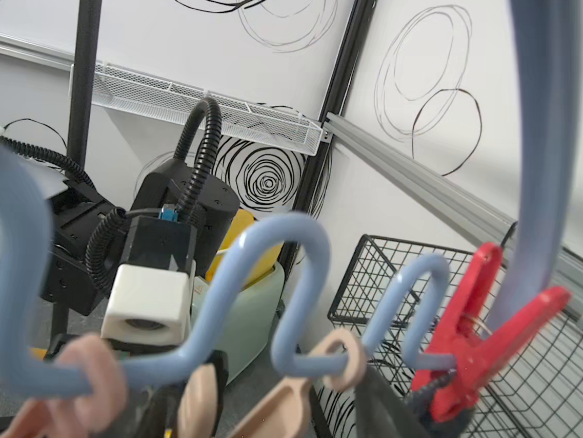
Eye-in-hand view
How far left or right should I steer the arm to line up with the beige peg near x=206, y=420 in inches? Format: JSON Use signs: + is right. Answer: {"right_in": -0.5}
